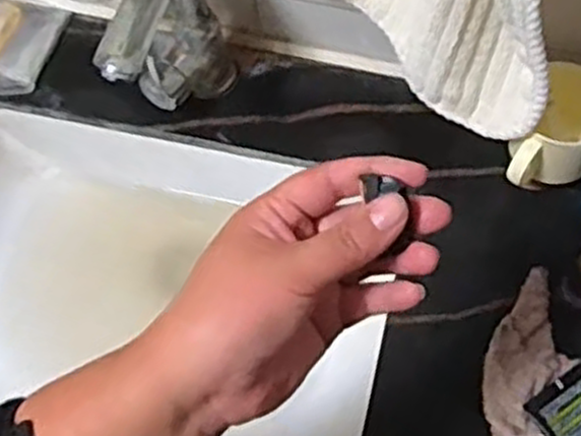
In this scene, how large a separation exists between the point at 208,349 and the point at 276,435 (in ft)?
1.569

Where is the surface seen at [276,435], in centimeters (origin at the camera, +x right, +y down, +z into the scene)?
(-0.7, 20.7, 80.5)

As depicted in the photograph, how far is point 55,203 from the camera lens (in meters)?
0.889

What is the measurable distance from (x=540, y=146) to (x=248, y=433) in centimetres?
39.2

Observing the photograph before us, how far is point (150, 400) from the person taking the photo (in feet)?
1.171

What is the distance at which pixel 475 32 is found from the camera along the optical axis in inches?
23.13

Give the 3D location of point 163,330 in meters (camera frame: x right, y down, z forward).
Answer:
(-0.051, 0.048, 0.369)

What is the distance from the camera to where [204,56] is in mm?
742

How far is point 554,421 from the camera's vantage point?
1.978ft

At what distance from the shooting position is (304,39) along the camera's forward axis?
789 mm

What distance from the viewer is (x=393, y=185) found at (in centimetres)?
37.4

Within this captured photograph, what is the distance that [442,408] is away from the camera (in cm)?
66.7

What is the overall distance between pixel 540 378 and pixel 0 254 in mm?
544

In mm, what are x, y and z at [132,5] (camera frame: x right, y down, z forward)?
(-109, -155, 618)

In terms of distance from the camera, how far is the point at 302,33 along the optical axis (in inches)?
30.90
